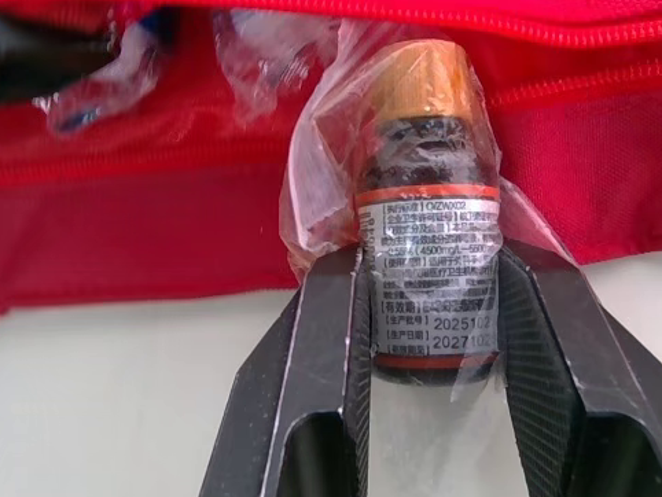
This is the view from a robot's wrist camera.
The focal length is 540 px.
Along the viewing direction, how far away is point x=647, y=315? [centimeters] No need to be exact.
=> 10 cm
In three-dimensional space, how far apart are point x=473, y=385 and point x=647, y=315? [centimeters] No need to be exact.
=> 4 cm
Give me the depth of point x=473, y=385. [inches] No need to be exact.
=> 3 in
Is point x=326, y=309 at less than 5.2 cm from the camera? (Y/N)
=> N
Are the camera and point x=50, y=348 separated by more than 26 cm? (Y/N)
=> N
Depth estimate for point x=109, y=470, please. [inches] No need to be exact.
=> 5 in
